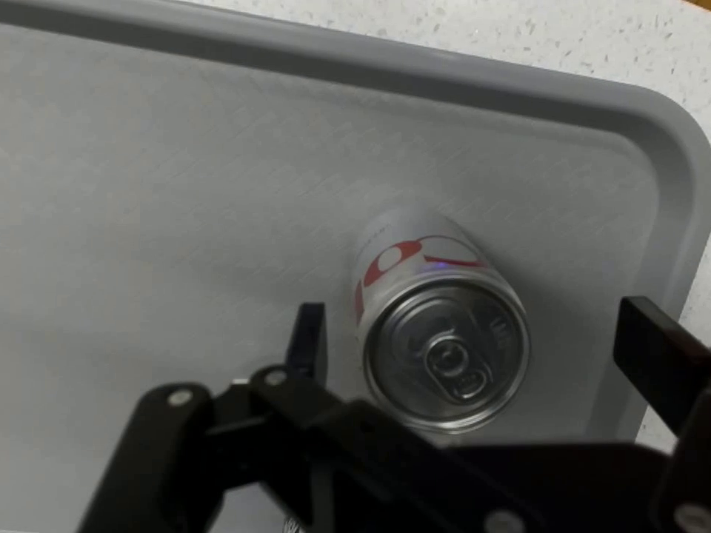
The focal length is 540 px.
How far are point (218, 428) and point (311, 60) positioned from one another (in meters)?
0.174

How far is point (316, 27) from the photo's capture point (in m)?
0.222

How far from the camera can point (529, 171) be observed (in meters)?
0.255

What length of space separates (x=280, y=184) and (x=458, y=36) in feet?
0.342

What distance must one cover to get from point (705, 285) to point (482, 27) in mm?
178

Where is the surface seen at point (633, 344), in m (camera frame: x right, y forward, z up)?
(0.077, 0.149, -0.022)

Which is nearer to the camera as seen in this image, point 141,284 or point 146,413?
point 146,413

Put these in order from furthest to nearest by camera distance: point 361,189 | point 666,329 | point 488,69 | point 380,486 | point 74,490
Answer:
point 74,490 > point 361,189 > point 488,69 > point 666,329 > point 380,486

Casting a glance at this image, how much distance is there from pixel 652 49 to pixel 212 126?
0.203m

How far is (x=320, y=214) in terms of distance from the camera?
258 mm

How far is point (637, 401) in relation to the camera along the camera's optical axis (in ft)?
0.914

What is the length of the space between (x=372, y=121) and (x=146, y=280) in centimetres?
13.3

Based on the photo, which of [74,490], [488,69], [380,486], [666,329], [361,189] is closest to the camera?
[380,486]

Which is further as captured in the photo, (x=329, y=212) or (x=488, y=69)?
(x=329, y=212)

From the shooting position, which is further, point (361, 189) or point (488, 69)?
point (361, 189)

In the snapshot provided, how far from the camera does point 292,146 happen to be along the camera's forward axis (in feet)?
0.814

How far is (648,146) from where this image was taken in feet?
0.822

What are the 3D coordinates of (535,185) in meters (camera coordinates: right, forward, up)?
(0.087, 0.258, 0.039)

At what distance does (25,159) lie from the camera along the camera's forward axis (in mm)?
246

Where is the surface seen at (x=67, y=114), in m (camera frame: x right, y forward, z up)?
(-0.127, 0.240, 0.067)

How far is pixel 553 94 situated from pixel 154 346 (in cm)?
22.4

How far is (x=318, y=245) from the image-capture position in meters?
0.263

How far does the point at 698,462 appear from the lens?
0.078 m
